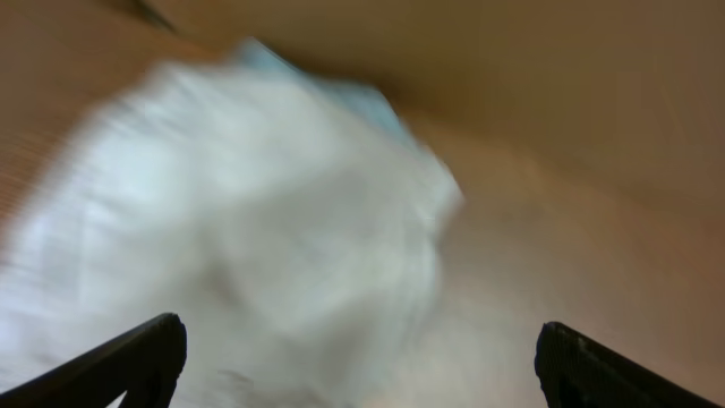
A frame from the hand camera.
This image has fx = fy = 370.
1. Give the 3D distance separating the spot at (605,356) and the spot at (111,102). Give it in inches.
16.9
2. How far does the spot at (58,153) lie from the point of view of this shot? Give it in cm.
34.1
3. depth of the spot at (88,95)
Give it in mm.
358
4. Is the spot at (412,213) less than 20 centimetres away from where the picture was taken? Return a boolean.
False
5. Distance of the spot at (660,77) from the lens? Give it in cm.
22.1
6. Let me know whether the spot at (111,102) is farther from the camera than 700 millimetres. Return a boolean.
False
